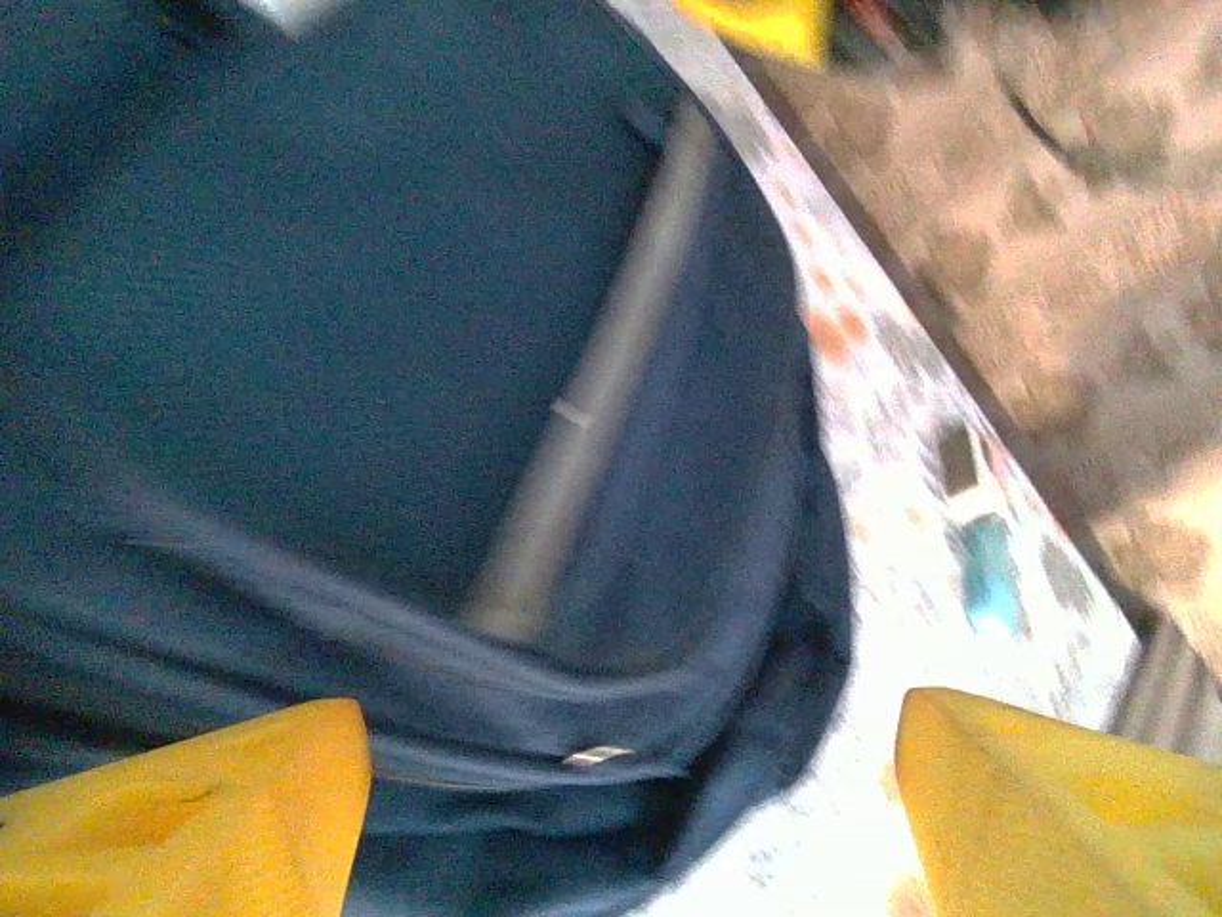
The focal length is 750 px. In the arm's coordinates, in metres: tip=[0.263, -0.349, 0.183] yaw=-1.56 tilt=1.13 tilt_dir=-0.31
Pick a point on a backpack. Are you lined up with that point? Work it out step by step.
Backpack: pixel (316, 272)
Going straight down, the gripper lands at: (398, 822)
Error right in the picture ≈ -0.049 m
Error up in the picture ≈ 0.095 m
Picture right, in the arm's axes = (cos(yaw), sin(yaw)) = (cos(-1.56), sin(-1.56)) = (0.011, -1.000)
Picture up, in the arm's axes = (-sin(yaw), cos(yaw)) = (1.000, 0.011)
Move = error right * picture right + error up * picture up = -0.049 * (0.011, -1.000) + 0.095 * (1.000, 0.011) = (0.094, 0.050) m
Target = tip + move = (0.263, -0.349) + (0.094, 0.050) = (0.357, -0.299) m
Length of the move = sqrt(0.094^2 + 0.050^2) = 0.106 m
Lined up (within 0.02 m)? 0.106 >= 0.02, so no
